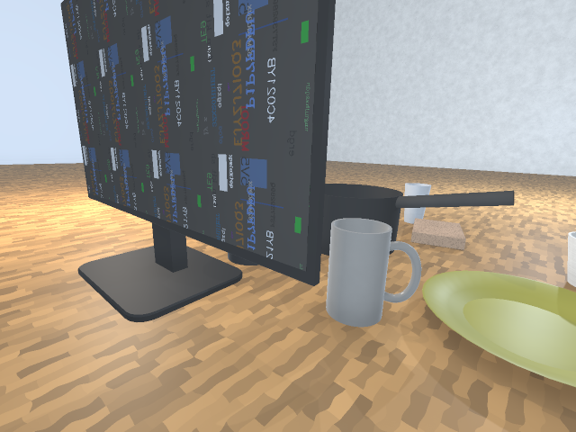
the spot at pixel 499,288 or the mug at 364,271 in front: mug at 364,271
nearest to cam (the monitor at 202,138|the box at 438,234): monitor
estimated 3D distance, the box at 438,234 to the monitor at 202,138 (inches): 20.7
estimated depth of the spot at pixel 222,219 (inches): 12.2
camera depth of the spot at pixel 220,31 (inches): 10.3
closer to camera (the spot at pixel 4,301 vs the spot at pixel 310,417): spot at pixel 310,417
